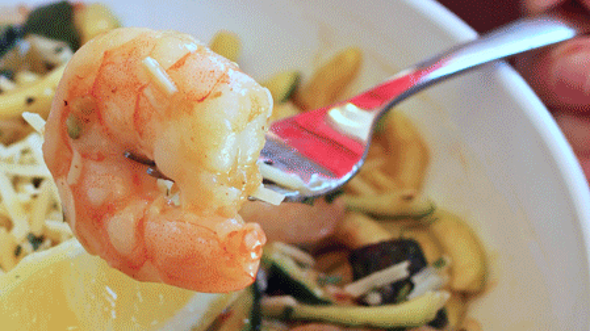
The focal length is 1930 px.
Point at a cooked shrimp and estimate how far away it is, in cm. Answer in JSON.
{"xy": [170, 135], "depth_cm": 37.6}
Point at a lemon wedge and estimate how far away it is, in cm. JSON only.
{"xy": [86, 322], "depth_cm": 42.3}
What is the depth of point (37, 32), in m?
0.502
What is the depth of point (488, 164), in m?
0.470
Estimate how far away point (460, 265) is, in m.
0.463
